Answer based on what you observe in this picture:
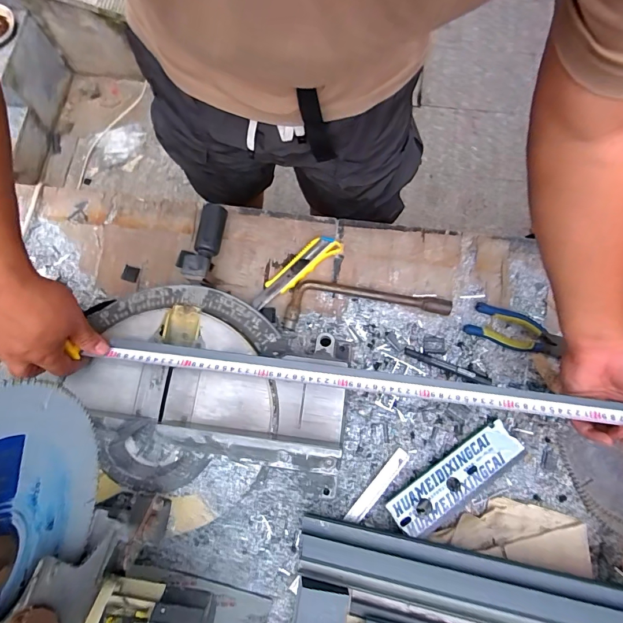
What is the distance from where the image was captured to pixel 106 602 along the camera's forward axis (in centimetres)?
35.5

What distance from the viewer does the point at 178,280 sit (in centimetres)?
62.9

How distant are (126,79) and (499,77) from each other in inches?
61.44

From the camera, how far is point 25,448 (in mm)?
273

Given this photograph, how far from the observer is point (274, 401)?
0.506 meters

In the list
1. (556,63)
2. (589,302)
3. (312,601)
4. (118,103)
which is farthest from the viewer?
(118,103)

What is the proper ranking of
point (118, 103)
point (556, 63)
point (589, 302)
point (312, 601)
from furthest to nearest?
1. point (118, 103)
2. point (312, 601)
3. point (589, 302)
4. point (556, 63)

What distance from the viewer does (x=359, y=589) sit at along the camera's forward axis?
505mm

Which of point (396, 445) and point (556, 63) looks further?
point (396, 445)

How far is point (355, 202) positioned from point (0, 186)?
573 mm

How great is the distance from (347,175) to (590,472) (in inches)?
23.96

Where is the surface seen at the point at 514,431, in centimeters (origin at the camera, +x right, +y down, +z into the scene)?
(30.7, 18.2, 57.7)

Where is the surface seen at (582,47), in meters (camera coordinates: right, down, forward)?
(0.189, -0.185, 0.266)

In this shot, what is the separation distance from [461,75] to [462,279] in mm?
1449

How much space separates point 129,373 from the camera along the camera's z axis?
515 millimetres

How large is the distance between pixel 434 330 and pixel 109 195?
0.593m

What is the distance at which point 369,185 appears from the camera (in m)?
0.732

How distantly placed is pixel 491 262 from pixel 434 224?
836mm

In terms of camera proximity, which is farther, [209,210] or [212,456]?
[209,210]

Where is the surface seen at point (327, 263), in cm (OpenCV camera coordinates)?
(2.7, -7.8, 62.0)

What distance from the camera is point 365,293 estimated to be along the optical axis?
0.599 metres

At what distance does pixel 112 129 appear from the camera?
1479 millimetres

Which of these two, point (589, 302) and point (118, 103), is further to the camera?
point (118, 103)
